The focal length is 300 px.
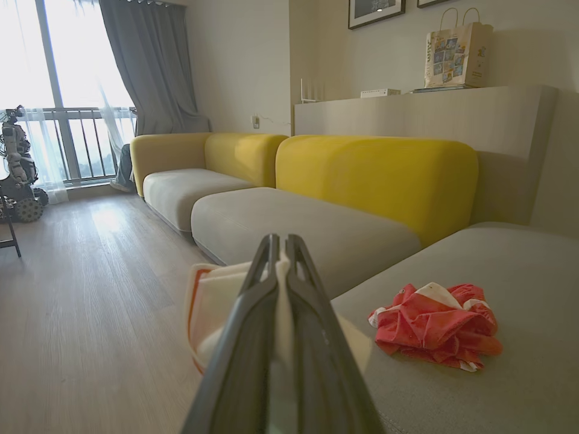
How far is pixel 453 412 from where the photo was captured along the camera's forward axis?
1.346 ft

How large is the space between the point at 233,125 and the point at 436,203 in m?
2.184

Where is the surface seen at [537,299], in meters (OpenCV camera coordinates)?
(0.541, 0.180, 0.630)

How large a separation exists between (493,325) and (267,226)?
32.00 inches

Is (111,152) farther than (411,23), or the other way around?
(111,152)

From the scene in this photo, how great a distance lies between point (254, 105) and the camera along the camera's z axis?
2480 millimetres

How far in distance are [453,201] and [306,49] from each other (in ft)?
5.249

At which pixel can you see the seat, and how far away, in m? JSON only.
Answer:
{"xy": [557, 290], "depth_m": 0.661}

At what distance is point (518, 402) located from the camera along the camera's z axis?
16.07 inches

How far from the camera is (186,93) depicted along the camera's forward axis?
328.1cm

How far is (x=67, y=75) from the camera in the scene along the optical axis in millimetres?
2870

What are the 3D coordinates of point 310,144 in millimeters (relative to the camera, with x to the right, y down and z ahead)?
(118, -409, 1649)

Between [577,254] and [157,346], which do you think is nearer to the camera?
[577,254]

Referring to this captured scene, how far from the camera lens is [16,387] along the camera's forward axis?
86.3 cm

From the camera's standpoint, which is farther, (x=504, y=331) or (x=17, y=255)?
(x=17, y=255)

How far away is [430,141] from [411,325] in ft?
2.970

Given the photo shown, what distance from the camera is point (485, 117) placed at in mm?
1179

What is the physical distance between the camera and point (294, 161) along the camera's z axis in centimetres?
173.8

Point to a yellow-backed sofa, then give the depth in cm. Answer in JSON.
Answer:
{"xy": [376, 175], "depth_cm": 129.2}
